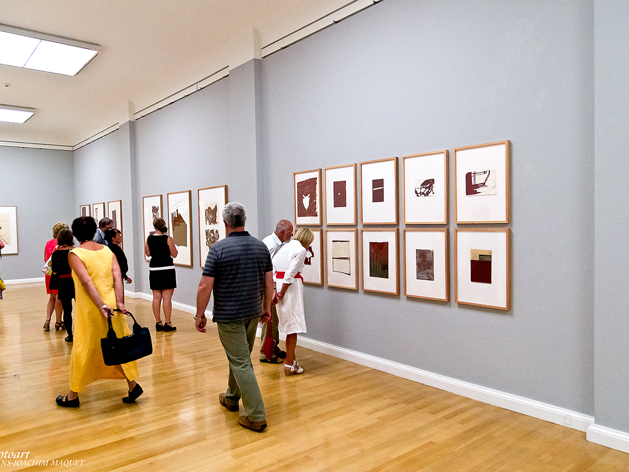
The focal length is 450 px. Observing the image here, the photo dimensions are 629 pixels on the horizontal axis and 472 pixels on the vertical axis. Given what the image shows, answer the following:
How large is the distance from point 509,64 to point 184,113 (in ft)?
23.5

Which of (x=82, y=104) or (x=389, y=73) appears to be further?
(x=82, y=104)

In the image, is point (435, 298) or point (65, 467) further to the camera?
point (435, 298)

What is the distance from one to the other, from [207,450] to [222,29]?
633 centimetres

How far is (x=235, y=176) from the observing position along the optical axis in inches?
307

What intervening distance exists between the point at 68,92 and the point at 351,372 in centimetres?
965

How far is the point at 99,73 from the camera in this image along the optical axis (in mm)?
9441

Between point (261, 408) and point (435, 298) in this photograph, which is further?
point (435, 298)

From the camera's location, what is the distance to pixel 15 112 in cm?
1225

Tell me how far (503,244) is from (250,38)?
207 inches

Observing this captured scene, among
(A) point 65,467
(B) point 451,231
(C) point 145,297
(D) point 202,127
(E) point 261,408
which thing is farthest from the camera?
(C) point 145,297

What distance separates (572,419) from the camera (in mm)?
3759

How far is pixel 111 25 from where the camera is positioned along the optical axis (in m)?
7.18

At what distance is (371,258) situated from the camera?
218 inches

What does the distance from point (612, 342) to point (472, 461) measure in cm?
139

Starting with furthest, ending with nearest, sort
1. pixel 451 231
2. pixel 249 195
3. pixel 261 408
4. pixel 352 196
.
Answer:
pixel 249 195 > pixel 352 196 > pixel 451 231 > pixel 261 408

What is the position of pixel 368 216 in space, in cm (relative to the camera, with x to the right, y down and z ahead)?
(67, -24, 556)

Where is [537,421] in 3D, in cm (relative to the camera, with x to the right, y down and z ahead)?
(195, 162, 392)

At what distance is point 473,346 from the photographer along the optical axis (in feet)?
14.8

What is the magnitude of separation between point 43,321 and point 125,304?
2349 millimetres

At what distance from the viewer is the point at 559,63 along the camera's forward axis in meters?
3.82

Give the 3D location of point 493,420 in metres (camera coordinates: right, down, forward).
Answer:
(1.58, 1.62, 3.96)

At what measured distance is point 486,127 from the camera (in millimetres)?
4342
